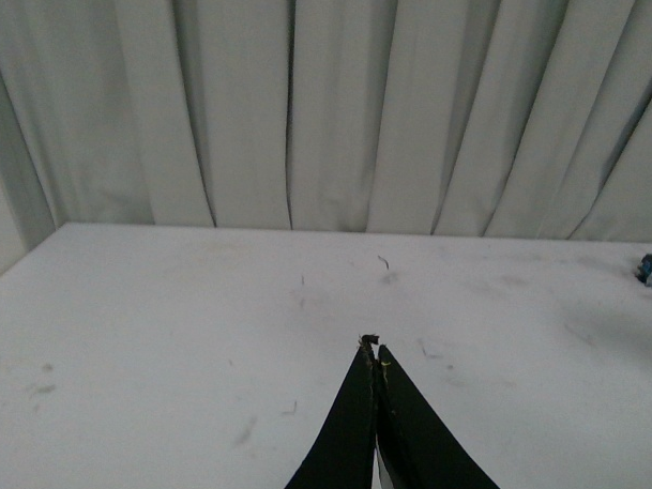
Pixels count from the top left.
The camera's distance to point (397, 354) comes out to 0.461 m.
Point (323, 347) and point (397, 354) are 0.081 m apart.
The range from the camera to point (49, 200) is 0.651 m.
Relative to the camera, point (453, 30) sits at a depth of 0.508 m.
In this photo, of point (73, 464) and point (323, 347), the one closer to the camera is point (73, 464).
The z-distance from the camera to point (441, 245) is 0.670 m.
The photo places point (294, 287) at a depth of 0.563 m.
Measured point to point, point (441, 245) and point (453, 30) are 0.305 m apart.
